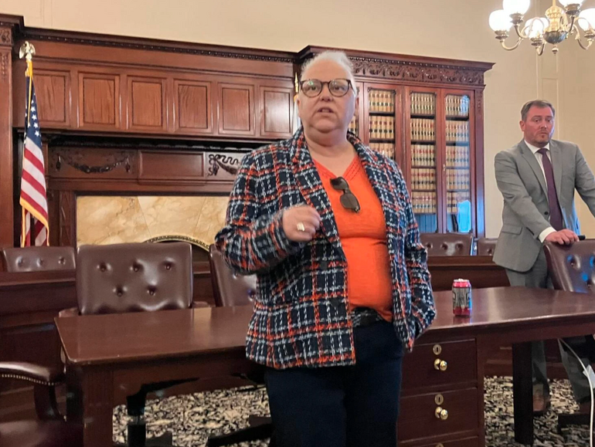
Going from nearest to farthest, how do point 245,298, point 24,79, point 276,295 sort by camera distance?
1. point 276,295
2. point 245,298
3. point 24,79

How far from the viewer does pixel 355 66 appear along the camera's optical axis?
620cm

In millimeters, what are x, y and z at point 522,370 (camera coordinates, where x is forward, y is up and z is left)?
(2627, -675, -1031)

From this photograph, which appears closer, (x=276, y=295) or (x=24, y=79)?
(x=276, y=295)

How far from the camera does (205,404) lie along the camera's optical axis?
326 centimetres

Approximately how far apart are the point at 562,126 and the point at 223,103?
4591mm

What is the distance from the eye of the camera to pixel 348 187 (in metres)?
1.36

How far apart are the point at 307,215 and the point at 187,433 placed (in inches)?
80.1

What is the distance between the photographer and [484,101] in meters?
7.34

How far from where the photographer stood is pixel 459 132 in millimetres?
6668

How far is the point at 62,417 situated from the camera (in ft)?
5.69

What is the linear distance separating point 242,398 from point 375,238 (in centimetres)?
226

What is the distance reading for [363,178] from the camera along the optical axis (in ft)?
4.71

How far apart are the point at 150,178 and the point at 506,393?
3.96 meters

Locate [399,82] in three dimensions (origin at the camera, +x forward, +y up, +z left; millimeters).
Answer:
(6395, 1566, -1140)

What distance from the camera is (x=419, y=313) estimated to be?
1.43 m

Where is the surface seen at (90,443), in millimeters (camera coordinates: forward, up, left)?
(1354, -520, 489)

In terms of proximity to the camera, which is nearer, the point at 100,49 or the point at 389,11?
the point at 100,49

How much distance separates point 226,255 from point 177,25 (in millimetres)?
5404

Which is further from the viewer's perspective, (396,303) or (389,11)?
(389,11)

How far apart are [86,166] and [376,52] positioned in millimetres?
3301

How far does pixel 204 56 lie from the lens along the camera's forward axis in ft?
19.1

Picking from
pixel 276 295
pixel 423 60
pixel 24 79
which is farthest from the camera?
pixel 423 60
